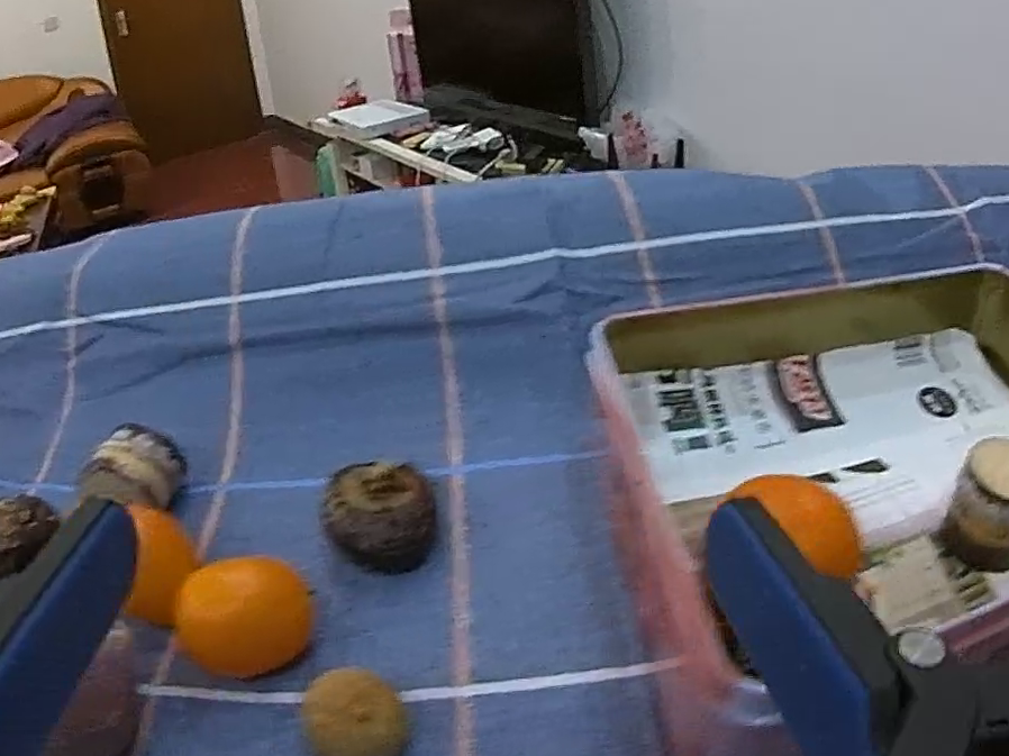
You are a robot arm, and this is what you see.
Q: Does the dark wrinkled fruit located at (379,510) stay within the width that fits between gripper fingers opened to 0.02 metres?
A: No.
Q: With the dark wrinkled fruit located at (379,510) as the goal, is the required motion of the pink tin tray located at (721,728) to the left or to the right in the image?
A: left
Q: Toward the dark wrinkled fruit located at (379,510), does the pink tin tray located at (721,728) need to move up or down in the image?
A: up
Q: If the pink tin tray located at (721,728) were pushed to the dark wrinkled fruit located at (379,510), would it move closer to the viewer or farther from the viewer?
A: farther
